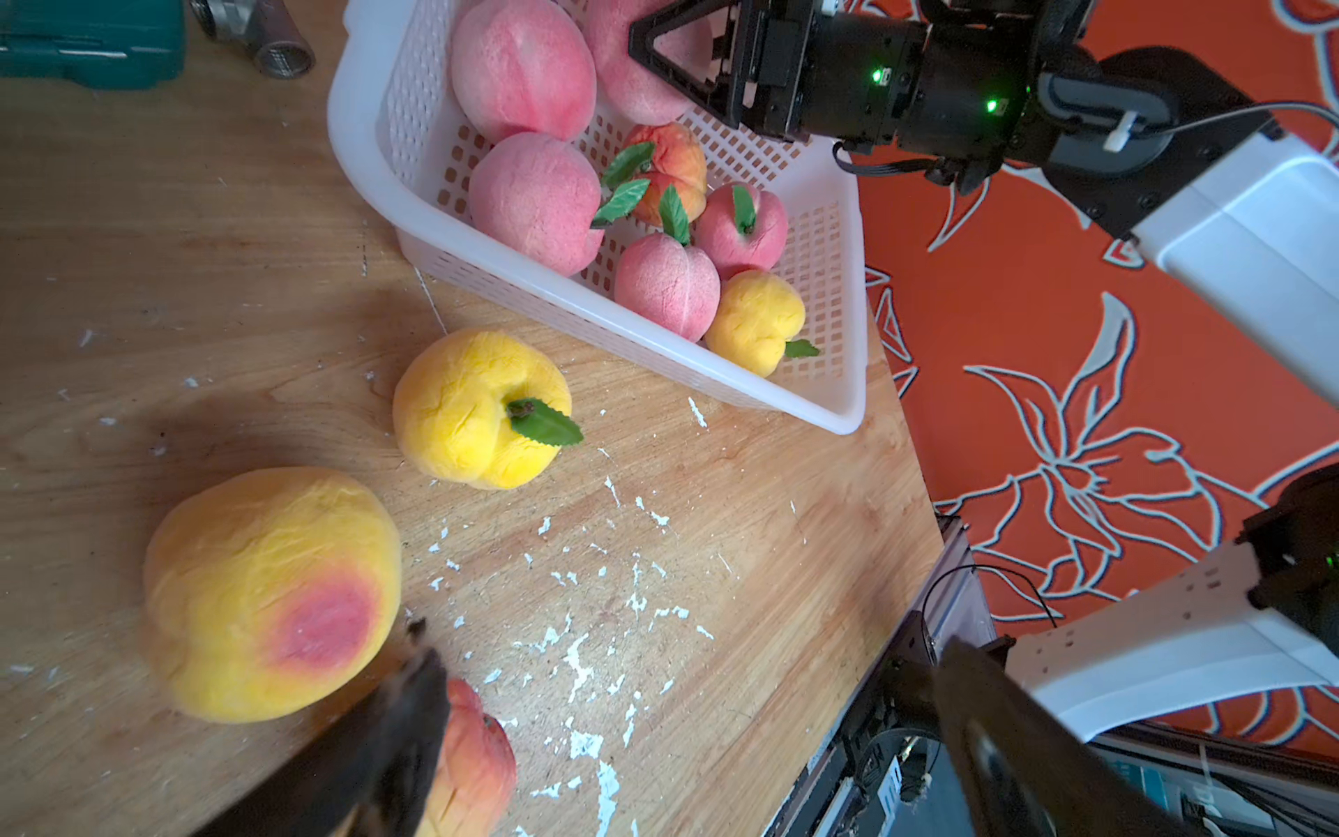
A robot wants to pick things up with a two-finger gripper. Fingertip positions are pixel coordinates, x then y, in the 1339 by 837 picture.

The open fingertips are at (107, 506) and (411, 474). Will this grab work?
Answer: No

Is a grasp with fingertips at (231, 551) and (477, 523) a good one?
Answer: No

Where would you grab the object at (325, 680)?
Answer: [[102, 671], [415, 520]]

